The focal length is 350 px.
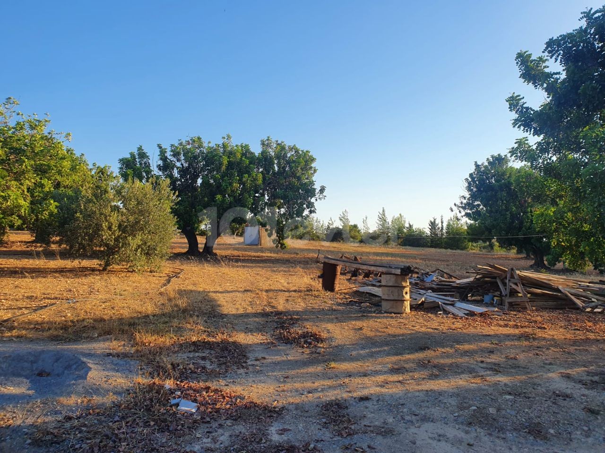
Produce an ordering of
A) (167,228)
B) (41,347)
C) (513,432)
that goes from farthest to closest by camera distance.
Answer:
(167,228) > (41,347) > (513,432)

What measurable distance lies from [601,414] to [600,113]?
5.80m

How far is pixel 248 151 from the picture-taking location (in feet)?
80.5

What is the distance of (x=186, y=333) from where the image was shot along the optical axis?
288 inches

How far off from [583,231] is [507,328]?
2.72 metres

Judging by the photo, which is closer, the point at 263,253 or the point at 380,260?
the point at 380,260

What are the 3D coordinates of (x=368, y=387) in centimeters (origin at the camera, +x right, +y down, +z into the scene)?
(92, 226, 491)

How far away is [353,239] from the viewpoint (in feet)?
193

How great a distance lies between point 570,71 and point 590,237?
11.7ft

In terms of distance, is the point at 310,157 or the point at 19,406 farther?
the point at 310,157

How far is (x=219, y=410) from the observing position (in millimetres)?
4160

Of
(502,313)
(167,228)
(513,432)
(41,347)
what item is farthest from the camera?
(167,228)

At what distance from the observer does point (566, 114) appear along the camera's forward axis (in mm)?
7156

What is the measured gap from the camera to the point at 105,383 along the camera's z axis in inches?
183

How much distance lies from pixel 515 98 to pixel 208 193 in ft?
58.6

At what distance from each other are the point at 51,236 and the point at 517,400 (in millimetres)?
19377

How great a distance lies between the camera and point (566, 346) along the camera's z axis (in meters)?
6.72

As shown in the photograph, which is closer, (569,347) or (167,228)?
(569,347)

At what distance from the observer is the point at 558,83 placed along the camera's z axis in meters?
7.08

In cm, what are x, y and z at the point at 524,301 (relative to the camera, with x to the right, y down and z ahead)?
(664, 226, 1052)

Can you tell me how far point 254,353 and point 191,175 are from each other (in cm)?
1881

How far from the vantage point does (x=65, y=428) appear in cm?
354

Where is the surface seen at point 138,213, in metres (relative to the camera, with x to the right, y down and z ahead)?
(-6.73, -0.53, 14.45)
